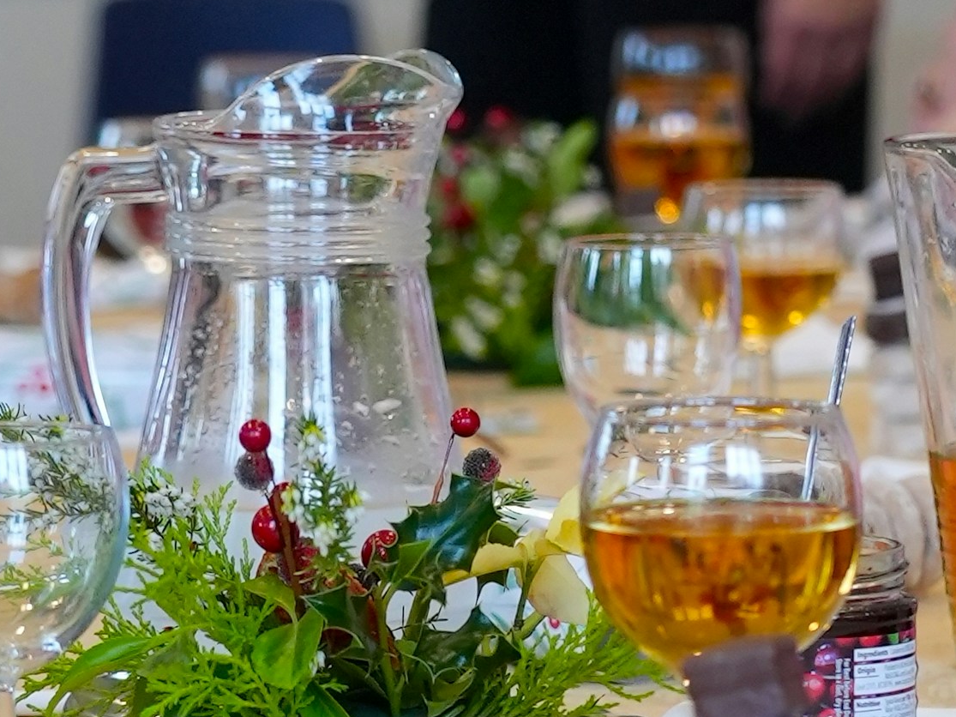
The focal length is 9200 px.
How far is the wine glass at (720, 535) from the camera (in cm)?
294.7
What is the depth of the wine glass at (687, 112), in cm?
468.3
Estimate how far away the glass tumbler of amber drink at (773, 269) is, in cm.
389.9
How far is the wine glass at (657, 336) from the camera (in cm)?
354.4
